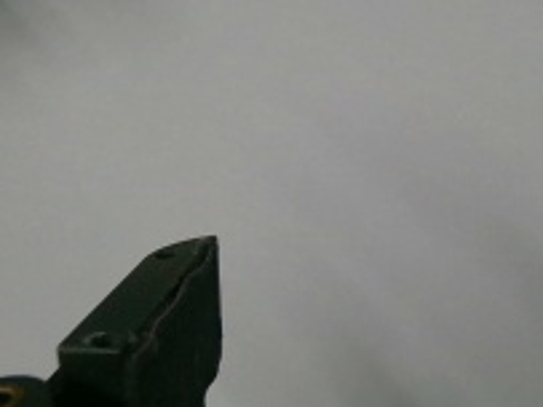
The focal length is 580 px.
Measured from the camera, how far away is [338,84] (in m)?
0.23

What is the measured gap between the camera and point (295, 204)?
20.5 cm

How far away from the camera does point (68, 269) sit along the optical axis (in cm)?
21.6

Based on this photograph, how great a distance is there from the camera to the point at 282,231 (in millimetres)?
200

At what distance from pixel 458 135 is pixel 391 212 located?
0.130 ft

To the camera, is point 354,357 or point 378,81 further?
point 378,81

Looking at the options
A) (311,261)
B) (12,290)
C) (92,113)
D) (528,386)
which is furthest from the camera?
(92,113)

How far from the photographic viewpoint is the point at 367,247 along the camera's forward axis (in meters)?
0.19

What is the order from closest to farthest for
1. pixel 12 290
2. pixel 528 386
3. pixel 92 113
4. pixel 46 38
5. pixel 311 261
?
pixel 528 386, pixel 311 261, pixel 12 290, pixel 92 113, pixel 46 38

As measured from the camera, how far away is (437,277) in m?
0.17

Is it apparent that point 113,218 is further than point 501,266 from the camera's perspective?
Yes

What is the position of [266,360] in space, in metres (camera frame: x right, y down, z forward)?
(-0.001, 0.047, 0.175)

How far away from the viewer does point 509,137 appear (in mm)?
196

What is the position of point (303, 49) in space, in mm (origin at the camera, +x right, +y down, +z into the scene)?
(14, -65, 250)

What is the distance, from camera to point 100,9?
30.5 cm

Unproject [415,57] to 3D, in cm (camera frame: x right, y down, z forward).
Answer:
(5.8, -5.8, 23.0)

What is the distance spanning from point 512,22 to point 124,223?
0.558ft

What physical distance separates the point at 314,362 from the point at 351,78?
11.7 centimetres

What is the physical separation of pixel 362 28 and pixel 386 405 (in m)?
0.16

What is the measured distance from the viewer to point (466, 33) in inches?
9.06

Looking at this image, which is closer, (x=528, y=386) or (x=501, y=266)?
(x=528, y=386)

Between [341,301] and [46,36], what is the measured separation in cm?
21.1

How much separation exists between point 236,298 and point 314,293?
0.03m
